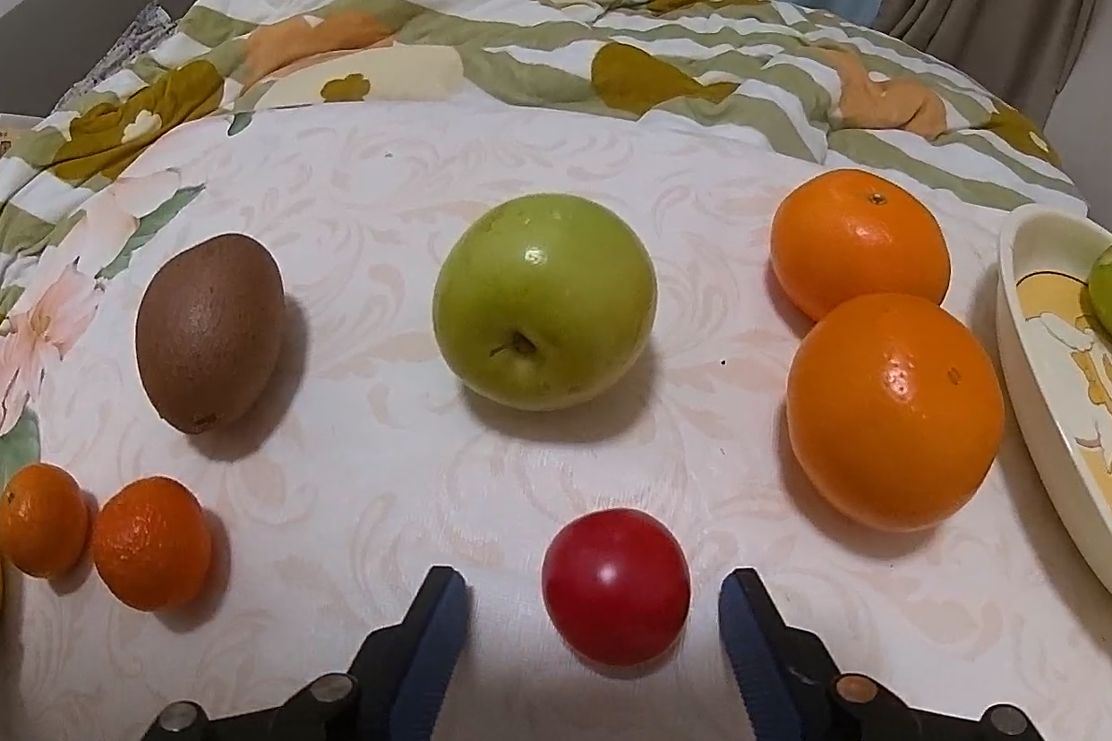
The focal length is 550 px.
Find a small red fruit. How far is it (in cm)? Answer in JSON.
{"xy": [615, 573], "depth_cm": 10.3}
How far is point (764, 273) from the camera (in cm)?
17.5
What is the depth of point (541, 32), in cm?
57.7
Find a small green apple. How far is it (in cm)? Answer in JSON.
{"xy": [545, 298], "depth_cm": 11.2}
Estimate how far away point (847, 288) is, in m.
0.14
